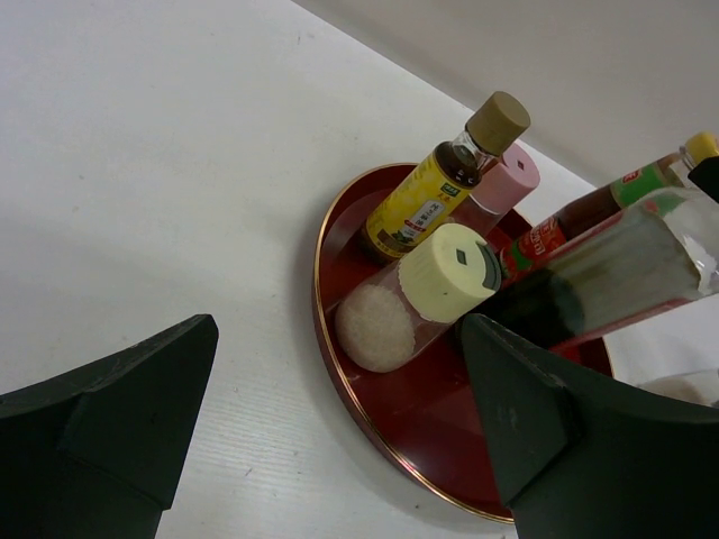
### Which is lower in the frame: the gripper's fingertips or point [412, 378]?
point [412, 378]

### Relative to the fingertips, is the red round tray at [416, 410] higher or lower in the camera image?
lower

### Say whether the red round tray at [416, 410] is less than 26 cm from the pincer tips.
yes

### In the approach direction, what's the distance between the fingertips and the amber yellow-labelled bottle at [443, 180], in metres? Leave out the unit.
0.141

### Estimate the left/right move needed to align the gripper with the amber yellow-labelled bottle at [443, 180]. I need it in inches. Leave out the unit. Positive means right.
+2.5

